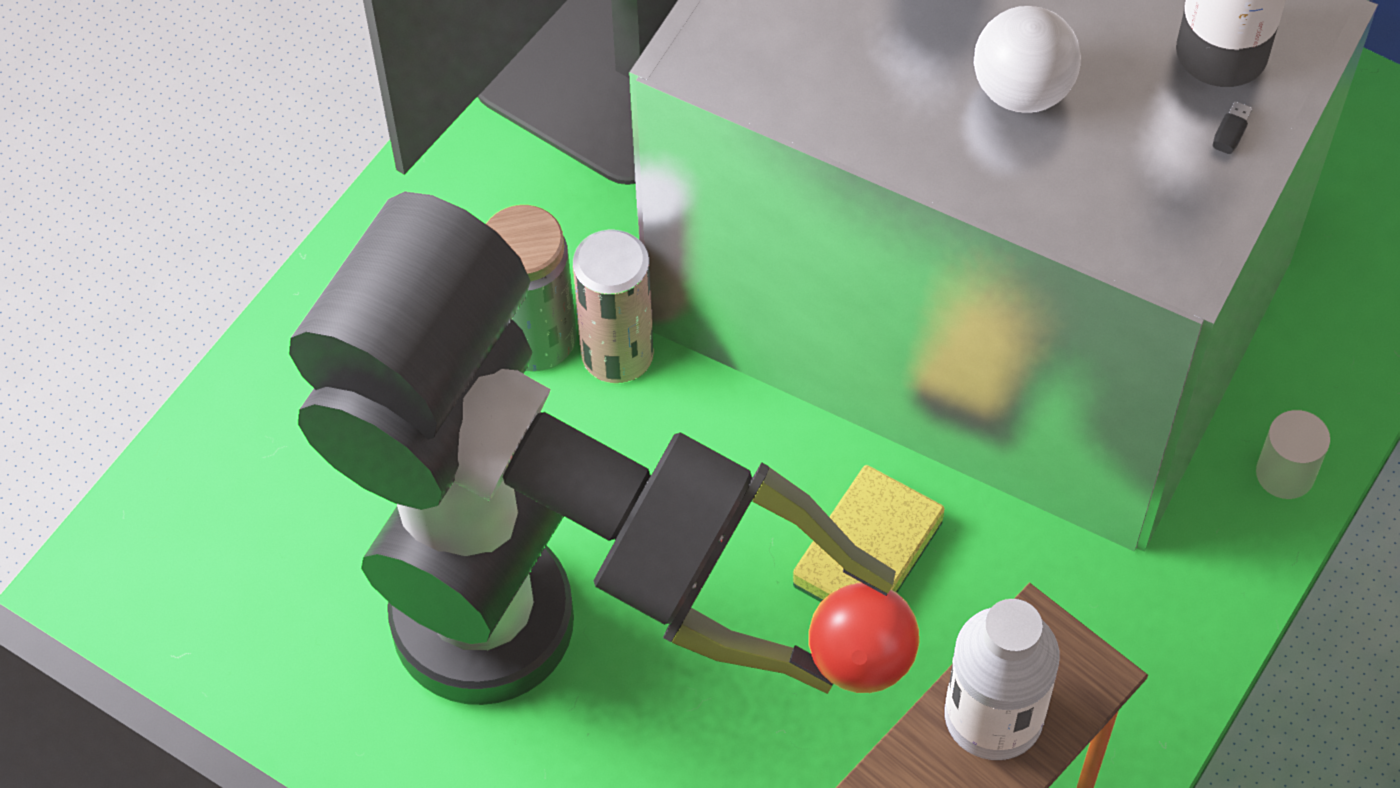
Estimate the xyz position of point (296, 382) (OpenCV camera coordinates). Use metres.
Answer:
(-0.298, -0.009, 1.961)

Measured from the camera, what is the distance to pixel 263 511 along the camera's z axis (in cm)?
190.8

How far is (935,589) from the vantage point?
73.68 inches

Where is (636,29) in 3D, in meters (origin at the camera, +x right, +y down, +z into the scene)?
(-0.048, -0.278, 2.020)

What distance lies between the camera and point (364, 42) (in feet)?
9.538

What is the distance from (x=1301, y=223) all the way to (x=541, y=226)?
0.555m

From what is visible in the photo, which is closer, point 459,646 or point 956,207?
point 956,207

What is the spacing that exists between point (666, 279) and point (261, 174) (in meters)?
1.031

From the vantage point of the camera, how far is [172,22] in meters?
2.924

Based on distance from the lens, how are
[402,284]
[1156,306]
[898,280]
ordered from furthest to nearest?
[898,280] → [1156,306] → [402,284]

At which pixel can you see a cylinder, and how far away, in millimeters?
[1292,454], 1860 millimeters

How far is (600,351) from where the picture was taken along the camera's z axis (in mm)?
1916

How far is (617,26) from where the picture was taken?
6.673ft

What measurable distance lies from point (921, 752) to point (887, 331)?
1.317 feet

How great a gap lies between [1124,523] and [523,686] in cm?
43.5

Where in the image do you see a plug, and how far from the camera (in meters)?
(1232,128), 1.673 meters

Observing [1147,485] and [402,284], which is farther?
[1147,485]

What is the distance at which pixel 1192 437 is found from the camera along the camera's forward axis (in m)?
1.843

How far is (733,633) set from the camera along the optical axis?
62.28 inches
